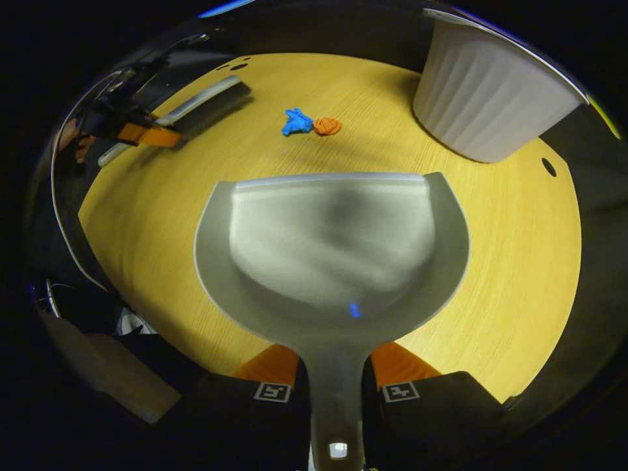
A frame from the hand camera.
The image puts the spot at (x=374, y=381) at a depth of 7.3 centimetres.
The image puts the spot at (x=411, y=243) at a depth of 16.5 centimetres.
The image puts the spot at (x=443, y=349) at a depth of 17.5 centimetres.
The image puts the spot at (x=417, y=210) at a depth of 17.0 centimetres.
